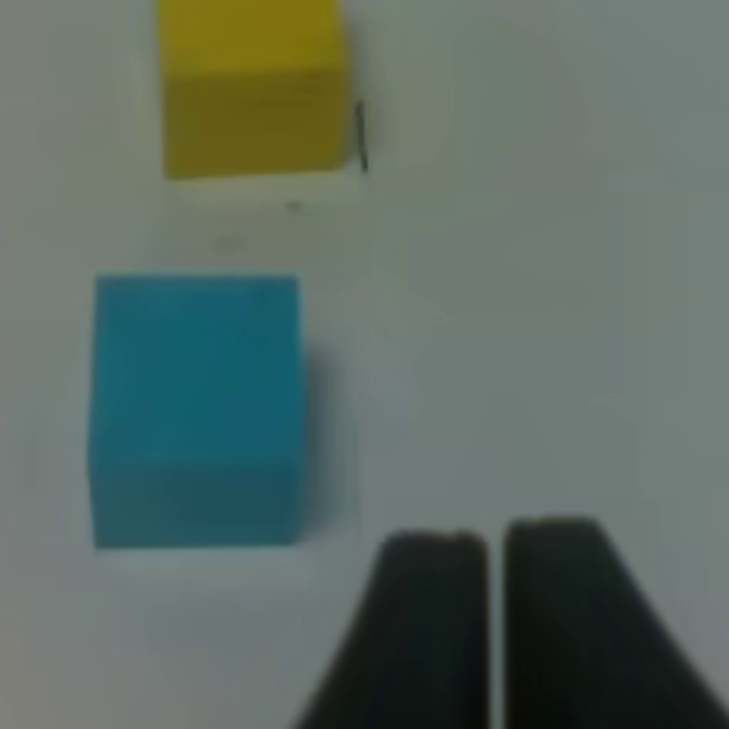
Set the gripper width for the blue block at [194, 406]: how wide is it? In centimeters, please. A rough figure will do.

Approximately 4cm.

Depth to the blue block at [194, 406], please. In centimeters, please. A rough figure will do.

35cm, roughly.

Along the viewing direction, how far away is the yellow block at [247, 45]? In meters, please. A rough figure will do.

Its depth is about 0.40m.

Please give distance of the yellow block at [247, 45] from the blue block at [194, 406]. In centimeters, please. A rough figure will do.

Somewhere around 9cm.

